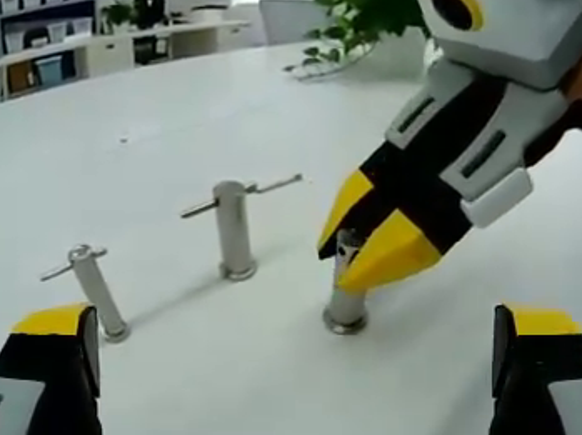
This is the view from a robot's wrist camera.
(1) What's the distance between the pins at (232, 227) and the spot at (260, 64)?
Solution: 815 mm
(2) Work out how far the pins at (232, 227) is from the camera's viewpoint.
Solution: 212 mm
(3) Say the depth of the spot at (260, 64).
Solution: 905 mm
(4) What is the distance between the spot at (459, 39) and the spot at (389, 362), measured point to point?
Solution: 167 mm
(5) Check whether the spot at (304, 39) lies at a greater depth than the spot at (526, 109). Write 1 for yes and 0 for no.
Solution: 1
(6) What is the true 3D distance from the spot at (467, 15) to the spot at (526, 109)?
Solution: 47 mm
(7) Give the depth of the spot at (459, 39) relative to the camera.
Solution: 131 mm
